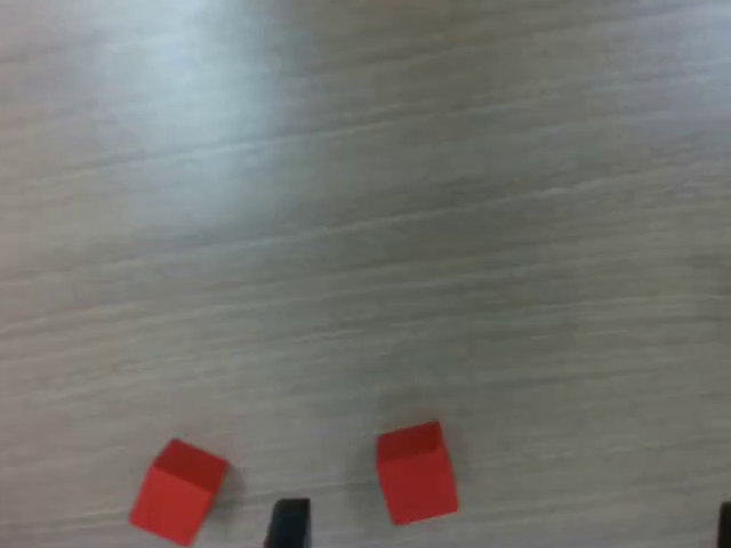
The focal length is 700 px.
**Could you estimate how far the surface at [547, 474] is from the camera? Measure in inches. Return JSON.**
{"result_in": 11.0}

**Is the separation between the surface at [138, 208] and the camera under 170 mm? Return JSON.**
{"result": false}

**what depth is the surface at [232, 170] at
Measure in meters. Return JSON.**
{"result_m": 0.269}

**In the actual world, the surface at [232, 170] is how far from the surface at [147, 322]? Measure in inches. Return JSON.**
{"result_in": 2.8}

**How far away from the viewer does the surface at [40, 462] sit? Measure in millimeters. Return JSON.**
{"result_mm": 294}

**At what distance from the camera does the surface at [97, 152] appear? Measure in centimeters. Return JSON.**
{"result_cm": 27.2}

